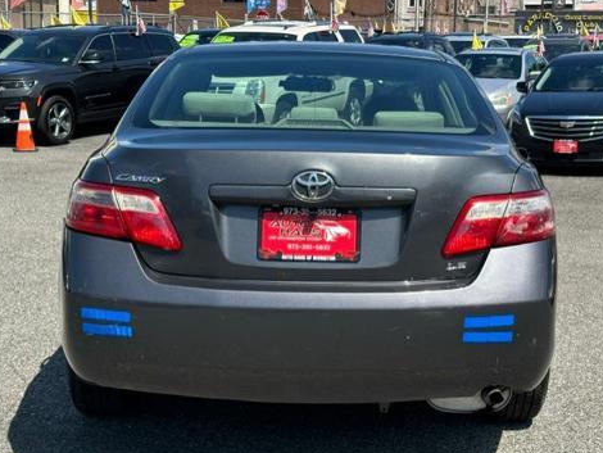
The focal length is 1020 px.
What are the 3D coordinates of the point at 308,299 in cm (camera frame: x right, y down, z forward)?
(2, 25, 350)

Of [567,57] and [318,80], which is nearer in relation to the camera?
[318,80]

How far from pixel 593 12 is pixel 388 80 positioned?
71.1 metres

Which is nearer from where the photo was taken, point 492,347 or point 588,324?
point 492,347

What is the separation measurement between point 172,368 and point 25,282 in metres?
3.80

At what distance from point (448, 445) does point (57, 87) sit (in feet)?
42.0

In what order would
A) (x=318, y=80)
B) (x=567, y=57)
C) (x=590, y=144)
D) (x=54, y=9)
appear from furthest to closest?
(x=54, y=9)
(x=567, y=57)
(x=590, y=144)
(x=318, y=80)

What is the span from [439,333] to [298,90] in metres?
1.54

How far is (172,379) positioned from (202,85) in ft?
4.94

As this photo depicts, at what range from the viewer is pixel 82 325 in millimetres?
3683

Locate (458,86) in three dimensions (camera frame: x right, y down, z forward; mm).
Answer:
(721, -641, 4646)

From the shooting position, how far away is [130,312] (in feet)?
11.8

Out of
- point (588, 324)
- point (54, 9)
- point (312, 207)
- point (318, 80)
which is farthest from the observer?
point (54, 9)

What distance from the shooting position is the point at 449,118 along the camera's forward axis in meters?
4.34

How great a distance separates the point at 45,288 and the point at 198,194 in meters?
3.72

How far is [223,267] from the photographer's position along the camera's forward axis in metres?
3.56

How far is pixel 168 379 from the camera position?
11.9ft

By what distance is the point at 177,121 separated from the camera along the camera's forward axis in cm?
422

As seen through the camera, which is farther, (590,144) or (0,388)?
(590,144)

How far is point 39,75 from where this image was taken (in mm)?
15648

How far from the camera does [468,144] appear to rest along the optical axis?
3.81 metres

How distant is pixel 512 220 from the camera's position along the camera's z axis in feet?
11.9

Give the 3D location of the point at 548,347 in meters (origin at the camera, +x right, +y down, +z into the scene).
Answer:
(0.92, 0.45, 3.73)
